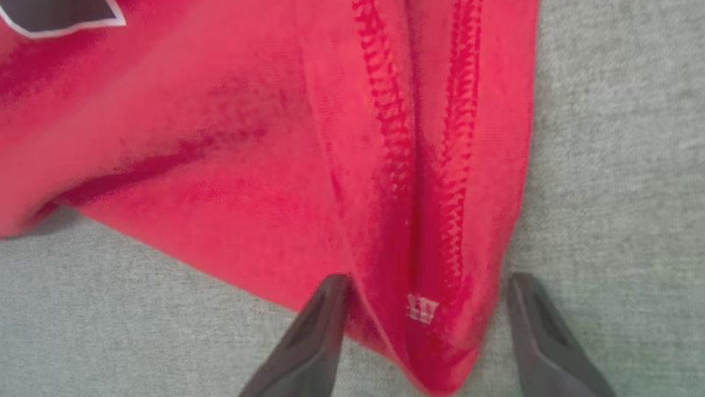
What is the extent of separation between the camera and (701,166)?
2.77 inches

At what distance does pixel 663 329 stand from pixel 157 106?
13.1 centimetres

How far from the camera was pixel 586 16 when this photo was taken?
0.08 metres

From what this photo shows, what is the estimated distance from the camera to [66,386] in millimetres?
172

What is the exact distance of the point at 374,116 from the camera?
8.9 centimetres

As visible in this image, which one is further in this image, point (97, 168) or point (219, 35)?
point (97, 168)

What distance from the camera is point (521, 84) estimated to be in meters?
0.09

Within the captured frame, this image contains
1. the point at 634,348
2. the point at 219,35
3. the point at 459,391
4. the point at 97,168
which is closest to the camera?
the point at 634,348

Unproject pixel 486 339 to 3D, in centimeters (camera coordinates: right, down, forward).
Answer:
(3.0, 3.2, 9.2)

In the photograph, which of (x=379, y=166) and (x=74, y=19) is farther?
(x=74, y=19)

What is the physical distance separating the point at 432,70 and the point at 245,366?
0.10m

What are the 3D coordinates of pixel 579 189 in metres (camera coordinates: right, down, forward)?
(0.045, -0.002, 0.081)

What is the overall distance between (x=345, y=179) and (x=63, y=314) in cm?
14.2

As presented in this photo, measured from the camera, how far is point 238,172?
0.13 meters

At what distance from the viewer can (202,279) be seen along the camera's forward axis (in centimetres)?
13.5

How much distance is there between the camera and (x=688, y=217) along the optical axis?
71 mm

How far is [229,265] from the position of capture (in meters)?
0.13

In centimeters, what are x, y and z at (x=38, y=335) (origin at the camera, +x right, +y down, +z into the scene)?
(-12.4, 5.5, 18.2)

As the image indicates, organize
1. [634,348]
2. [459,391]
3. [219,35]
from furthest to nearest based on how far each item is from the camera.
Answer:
[219,35] > [459,391] > [634,348]

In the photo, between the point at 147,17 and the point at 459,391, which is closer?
the point at 459,391

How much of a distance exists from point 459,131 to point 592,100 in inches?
1.06

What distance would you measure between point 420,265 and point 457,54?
0.153 feet

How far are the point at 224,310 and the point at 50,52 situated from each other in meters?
0.11
